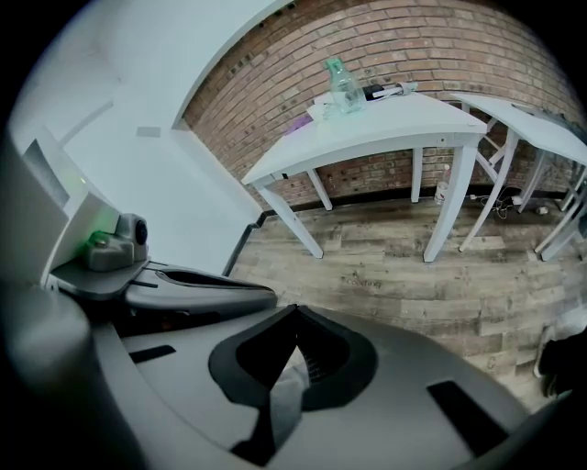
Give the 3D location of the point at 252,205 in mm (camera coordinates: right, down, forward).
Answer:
(-533, -397, 1562)

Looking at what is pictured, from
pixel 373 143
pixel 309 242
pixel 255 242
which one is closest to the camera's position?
pixel 373 143

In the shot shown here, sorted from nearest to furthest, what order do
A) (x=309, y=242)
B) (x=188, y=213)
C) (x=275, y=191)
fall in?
(x=275, y=191), (x=309, y=242), (x=188, y=213)

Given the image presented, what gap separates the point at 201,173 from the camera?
3.625ft

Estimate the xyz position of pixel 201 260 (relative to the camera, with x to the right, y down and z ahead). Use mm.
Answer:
(-962, 213, 1209)

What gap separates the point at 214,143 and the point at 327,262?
1.443 m

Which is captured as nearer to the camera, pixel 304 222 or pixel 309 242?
pixel 309 242

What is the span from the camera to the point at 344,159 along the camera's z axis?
358mm

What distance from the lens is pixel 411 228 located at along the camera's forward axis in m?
0.783

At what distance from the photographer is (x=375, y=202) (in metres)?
1.043

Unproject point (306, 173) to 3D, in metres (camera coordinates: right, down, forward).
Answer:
(0.072, -0.528, 1.063)

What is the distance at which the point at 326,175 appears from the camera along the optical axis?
1.021 m

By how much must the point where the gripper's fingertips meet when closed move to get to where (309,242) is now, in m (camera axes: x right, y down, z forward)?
(0.081, -0.028, 0.771)

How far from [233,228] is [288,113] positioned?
1.242 metres

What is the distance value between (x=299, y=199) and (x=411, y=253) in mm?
1044

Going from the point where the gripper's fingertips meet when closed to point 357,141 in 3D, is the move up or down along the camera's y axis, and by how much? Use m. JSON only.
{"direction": "up", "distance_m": 0.299}

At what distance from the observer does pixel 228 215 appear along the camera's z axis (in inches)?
56.59

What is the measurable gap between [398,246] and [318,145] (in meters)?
0.782

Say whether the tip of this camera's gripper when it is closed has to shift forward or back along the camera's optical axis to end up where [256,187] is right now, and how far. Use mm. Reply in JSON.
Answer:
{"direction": "forward", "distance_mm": 462}

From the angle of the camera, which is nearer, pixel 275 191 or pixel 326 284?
pixel 275 191

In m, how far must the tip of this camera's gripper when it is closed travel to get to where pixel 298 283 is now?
0.925

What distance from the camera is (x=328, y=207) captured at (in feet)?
4.026

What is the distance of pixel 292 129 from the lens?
68.7cm

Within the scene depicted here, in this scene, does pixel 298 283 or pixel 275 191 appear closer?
pixel 275 191

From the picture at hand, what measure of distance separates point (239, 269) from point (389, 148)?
5.047ft

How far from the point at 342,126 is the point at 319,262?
2.737 feet

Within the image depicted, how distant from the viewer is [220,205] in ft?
4.430
